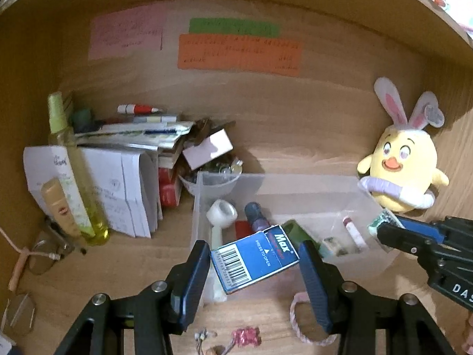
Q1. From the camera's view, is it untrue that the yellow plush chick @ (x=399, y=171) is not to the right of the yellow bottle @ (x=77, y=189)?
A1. yes

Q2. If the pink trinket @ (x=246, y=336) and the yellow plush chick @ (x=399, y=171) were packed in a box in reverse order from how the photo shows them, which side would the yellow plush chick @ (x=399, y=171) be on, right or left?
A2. left

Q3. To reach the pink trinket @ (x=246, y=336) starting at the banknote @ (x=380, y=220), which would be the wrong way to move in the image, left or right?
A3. right

